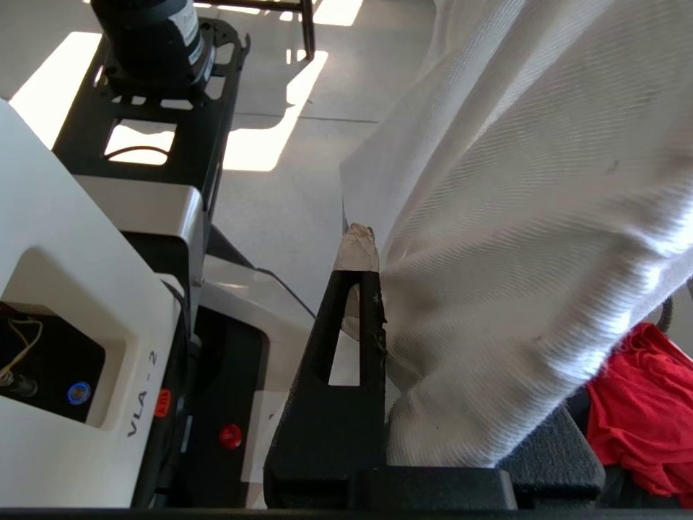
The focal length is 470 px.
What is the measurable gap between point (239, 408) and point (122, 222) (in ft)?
0.91

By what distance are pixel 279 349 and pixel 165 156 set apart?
0.28 metres

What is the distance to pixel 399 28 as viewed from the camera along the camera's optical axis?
4.133 ft

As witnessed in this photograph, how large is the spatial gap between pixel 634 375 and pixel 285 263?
1.899 feet

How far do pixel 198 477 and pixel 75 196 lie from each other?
0.41 meters

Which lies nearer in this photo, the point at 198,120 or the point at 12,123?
the point at 12,123

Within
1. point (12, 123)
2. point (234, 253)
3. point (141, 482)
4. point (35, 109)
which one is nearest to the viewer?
point (12, 123)

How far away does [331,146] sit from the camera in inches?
40.29

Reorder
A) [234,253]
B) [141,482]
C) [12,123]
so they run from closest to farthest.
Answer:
1. [12,123]
2. [141,482]
3. [234,253]

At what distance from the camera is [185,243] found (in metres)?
0.41

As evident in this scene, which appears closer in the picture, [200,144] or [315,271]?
[200,144]

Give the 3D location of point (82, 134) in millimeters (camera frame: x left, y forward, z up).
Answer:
(257, 461, 122)

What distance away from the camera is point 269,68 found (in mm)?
1116

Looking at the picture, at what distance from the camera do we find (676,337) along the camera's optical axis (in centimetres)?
69.3

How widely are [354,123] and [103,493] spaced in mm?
910

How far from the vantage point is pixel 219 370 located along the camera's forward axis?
0.59 m

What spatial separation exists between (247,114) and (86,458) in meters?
0.89

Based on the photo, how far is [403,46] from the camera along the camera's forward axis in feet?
4.01

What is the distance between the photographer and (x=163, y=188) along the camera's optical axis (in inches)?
16.89

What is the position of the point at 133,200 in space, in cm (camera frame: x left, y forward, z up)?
(18.9, 42.1, 5.3)

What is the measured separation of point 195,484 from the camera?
21.01 inches

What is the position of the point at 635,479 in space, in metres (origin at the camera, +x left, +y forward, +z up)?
(-0.310, 0.485, -0.235)

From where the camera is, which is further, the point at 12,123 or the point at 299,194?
the point at 299,194
